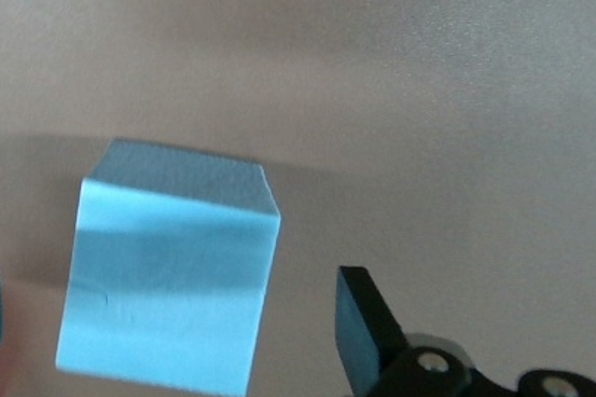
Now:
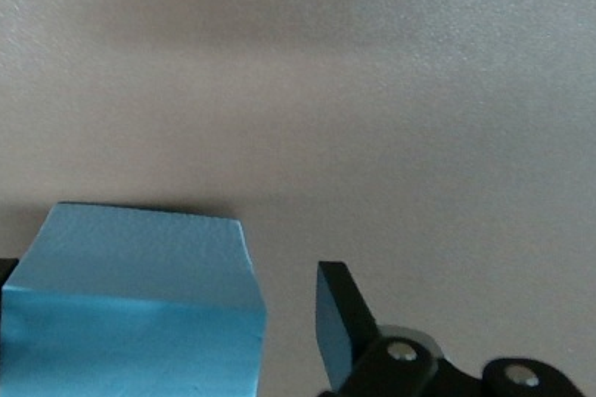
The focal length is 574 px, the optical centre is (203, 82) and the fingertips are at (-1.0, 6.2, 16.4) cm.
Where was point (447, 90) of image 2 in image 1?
[443, 93]
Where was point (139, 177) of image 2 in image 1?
[181, 130]
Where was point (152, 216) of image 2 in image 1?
[191, 154]
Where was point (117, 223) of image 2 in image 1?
[163, 156]
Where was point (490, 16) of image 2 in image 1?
[483, 28]
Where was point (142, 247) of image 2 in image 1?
[183, 172]
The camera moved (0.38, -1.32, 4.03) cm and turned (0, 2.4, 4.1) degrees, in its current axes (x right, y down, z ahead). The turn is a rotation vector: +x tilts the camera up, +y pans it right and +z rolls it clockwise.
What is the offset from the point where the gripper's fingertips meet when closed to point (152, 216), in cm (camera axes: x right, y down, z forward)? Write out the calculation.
In image 1: (191, 154)
Lens distortion: small
Without the rotation = (191, 154) rotated by (0, -2.4, -4.1) degrees = (172, 156)
Disparity in y = 156 - 216 = -60 px
Pixels from centre = 156 - 82 = 74 px
Depth = (focal length · move down - pixels from centre · move ahead) / disparity = (574 · (-1.32) - 74 · 4.03) / (-60) = (-757.68 - 298.22) / (-60) = -1055.9 / (-60) = 17.6 cm
Right of the camera = (x - centre x) · depth / focal length = (152 - 203) · 17.6 / 574 = -1.6 cm
Down from the camera = (y - centre y) · depth / focal length = (216 - 82) · 17.6 / 574 = 4.1 cm
From the fingertips = (right, down, depth) - fingertips = (-1.6, 4.1, 17.6) - (-1.0, 6.2, 16.4) = (-0.6, -2.1, 1.2) cm
Is that point where the fingertips would close? no
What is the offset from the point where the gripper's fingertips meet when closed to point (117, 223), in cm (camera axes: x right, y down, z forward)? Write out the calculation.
In image 1: (163, 156)
Lens distortion: small
Without the rotation = (163, 156) rotated by (0, -2.4, -4.1) degrees = (144, 160)
Disparity in y = 160 - 223 = -63 px
Pixels from centre = 160 - 82 = 78 px
Depth = (focal length · move down - pixels from centre · move ahead) / disparity = (574 · (-1.32) - 78 · 4.03) / (-63) = (-757.68 - 314.34) / (-63) = -1072.02 / (-63) = 17.0 cm
Right of the camera = (x - centre x) · depth / focal length = (117 - 203) · 17.0 / 574 = -2.5 cm
Down from the camera = (y - centre y) · depth / focal length = (223 - 82) · 17.0 / 574 = 4.2 cm
From the fingertips = (right, down, depth) - fingertips = (-2.5, 4.2, 17.0) - (-1.0, 6.2, 16.4) = (-1.5, -2.0, 0.6) cm
Is that point where the fingertips would close? no
